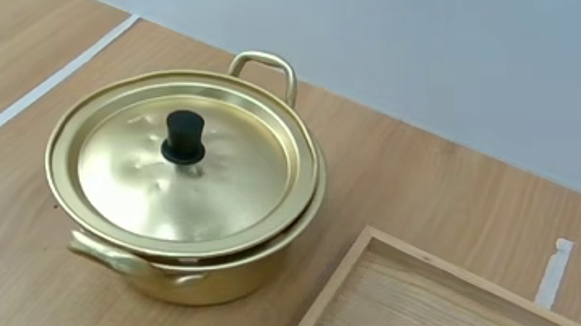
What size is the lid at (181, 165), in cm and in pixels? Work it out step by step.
Actual size ≈ 16.6 cm
Opposite edges: (47, 165), (315, 165)
Size in pixels = 315 - 47 = 268 px
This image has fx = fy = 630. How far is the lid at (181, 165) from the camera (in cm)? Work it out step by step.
Distance from the camera = focal length * actual size / size in pixels = 630 * 16.6 / 268 = 39.0 cm
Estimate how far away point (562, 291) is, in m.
0.44
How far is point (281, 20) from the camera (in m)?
0.54
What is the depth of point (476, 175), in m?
0.51
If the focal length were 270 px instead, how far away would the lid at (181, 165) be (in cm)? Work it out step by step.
Distance from the camera = focal length * actual size / size in pixels = 270 * 16.6 / 268 = 16.7 cm
